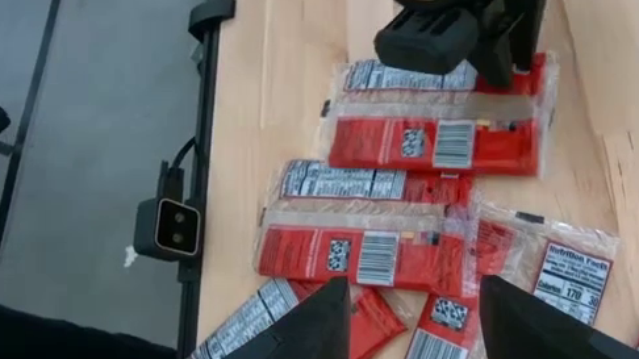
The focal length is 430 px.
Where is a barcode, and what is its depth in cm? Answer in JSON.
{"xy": [378, 253], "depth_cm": 30.4}
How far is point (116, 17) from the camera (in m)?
1.903
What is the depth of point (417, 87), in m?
0.348
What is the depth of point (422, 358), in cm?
28.0
